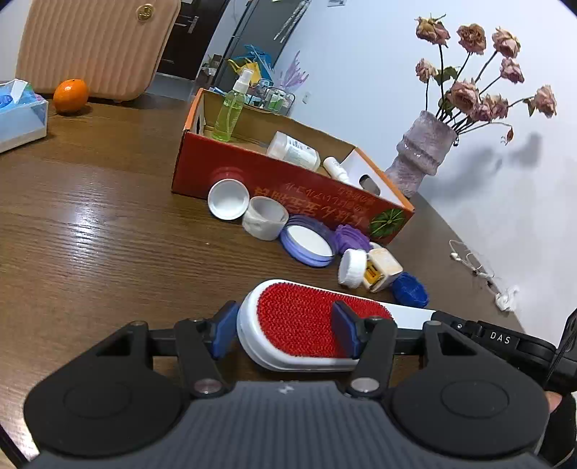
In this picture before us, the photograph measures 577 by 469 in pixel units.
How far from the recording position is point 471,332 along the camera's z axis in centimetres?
17.9

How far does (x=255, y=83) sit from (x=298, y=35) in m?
0.778

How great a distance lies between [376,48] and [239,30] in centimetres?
181.4

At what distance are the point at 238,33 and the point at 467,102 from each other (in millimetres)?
2754

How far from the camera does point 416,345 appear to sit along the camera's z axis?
0.090 meters

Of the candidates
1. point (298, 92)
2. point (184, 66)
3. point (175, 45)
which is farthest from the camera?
point (184, 66)

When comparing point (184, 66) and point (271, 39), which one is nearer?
point (271, 39)

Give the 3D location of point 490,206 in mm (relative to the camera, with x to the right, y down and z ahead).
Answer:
(601, -100, 630)

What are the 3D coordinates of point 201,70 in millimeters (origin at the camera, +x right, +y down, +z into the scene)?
(-1441, -2838, 3669)

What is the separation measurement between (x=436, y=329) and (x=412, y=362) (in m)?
0.182

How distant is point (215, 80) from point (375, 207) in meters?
3.035

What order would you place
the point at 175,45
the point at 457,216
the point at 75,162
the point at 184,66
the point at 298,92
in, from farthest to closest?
the point at 184,66 → the point at 175,45 → the point at 298,92 → the point at 457,216 → the point at 75,162

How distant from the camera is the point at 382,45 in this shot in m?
1.119

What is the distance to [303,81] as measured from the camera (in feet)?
6.072

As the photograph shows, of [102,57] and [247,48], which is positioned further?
[247,48]

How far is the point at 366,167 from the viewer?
482 mm

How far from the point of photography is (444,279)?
424 millimetres

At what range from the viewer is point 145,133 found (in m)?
0.337

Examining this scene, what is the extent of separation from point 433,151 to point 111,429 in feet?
2.491

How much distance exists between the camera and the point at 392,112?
1053 millimetres

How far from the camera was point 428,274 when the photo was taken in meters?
0.406

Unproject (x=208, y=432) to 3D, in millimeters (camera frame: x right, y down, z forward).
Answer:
(-16, 38, 42)

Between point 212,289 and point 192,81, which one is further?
point 192,81
